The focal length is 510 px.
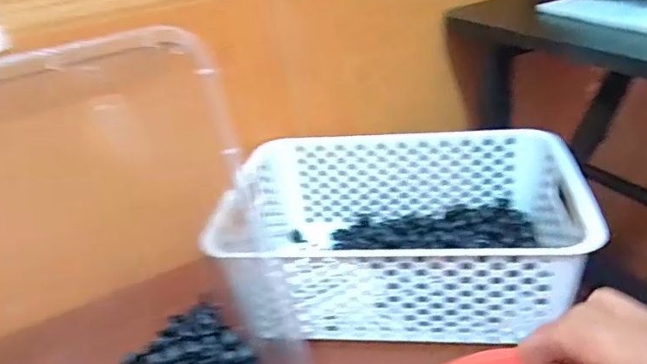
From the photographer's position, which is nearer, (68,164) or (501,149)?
(501,149)

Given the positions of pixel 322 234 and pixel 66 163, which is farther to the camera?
pixel 66 163

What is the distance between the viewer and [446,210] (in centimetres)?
56.6

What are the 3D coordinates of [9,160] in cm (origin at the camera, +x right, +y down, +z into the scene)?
(-38.6, -2.6, 64.2)

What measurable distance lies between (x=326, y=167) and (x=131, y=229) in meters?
0.372

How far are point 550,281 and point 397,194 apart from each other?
22.1 centimetres

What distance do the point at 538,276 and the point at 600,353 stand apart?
0.500 ft

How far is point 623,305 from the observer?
262 millimetres

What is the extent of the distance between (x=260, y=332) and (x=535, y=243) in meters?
0.281

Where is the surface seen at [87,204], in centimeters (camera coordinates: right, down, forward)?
(-33.2, 3.2, 73.1)

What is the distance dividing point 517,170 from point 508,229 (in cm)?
6.4

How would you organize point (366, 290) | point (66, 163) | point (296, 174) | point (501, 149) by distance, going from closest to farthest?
point (366, 290) → point (501, 149) → point (296, 174) → point (66, 163)

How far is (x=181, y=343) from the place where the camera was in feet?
1.309

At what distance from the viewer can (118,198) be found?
0.754 m

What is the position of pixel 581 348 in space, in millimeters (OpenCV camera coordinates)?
(121, 78, 233)

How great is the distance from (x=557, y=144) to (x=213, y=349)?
0.359 meters

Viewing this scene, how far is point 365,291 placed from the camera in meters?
0.409

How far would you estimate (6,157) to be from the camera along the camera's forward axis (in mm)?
638

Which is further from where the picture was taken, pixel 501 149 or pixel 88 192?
pixel 88 192

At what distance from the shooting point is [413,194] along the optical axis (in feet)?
1.861

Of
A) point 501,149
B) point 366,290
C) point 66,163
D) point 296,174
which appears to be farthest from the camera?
point 66,163

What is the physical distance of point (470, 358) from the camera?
38.5 cm

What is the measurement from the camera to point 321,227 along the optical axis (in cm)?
59.7
